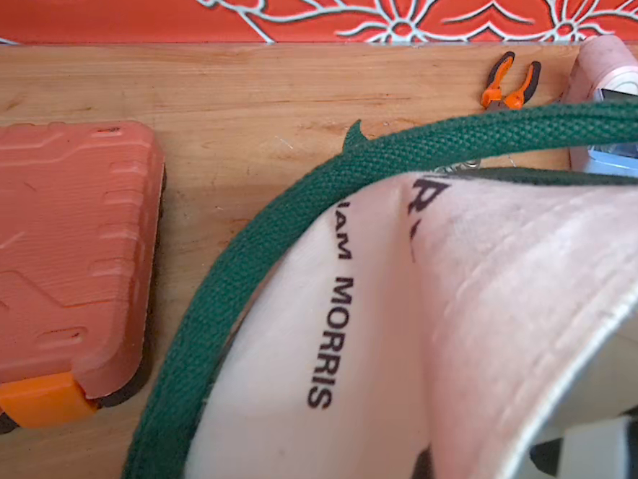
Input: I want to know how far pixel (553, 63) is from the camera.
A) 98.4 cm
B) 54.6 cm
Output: B) 54.6 cm
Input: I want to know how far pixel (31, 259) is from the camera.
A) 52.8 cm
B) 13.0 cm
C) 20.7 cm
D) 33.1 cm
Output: D) 33.1 cm
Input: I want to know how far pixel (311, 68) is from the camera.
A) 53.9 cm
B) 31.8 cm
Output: A) 53.9 cm
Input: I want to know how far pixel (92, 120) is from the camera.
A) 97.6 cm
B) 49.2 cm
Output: B) 49.2 cm
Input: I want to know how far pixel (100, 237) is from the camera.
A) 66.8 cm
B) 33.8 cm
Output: B) 33.8 cm
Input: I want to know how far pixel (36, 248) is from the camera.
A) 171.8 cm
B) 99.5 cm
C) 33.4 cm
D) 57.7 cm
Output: C) 33.4 cm
